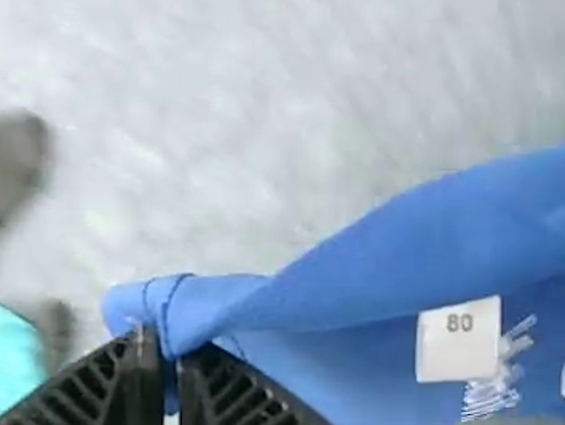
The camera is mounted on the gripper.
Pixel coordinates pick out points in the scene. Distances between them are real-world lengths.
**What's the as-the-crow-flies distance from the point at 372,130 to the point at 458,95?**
Approximately 4.5 cm.

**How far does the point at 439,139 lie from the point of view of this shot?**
The point at 439,139 sits about 37.3 cm away.

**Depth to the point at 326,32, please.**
40.5 cm from the camera.

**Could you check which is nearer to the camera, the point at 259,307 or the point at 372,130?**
The point at 259,307 is the nearer one.

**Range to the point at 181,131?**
40.0 cm from the camera.

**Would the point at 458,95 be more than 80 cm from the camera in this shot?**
no

